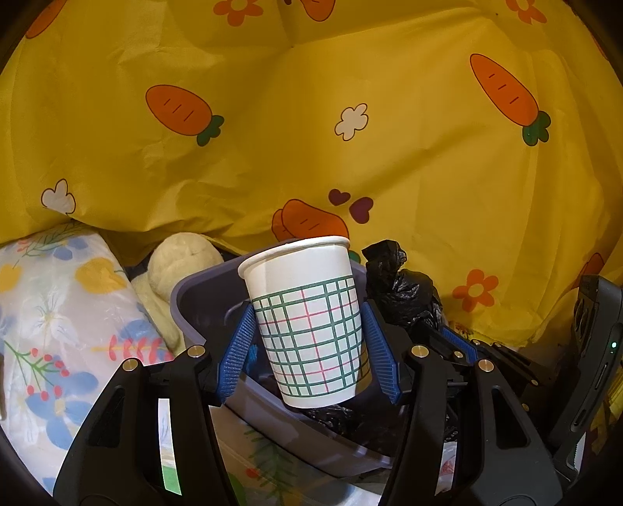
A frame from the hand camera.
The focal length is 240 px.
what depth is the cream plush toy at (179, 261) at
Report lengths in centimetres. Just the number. 31.2
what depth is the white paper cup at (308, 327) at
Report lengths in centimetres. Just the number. 9.5
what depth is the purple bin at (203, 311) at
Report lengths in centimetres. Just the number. 20.6
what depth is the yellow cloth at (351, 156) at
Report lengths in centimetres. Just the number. 35.2
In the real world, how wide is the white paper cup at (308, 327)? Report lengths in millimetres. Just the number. 48
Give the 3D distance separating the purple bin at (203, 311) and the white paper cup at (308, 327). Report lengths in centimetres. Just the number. 15.2
